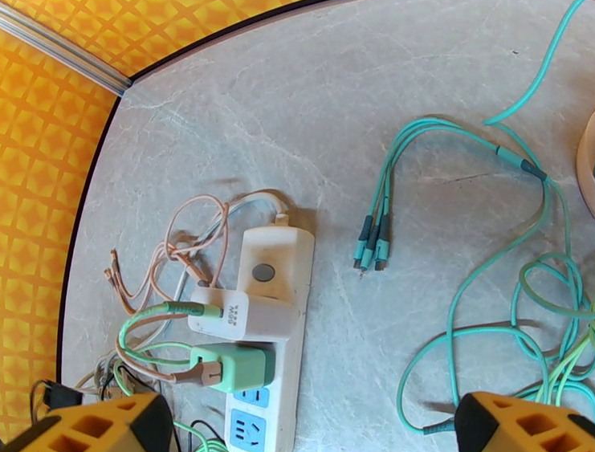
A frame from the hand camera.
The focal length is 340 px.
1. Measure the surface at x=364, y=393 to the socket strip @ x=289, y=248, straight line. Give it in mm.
117 mm
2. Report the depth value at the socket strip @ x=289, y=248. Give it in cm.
24.2 cm
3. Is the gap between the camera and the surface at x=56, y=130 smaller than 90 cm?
yes
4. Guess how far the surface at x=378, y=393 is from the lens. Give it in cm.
20.7 cm
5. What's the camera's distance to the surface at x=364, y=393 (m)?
0.212 m
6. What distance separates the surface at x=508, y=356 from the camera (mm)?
170 mm
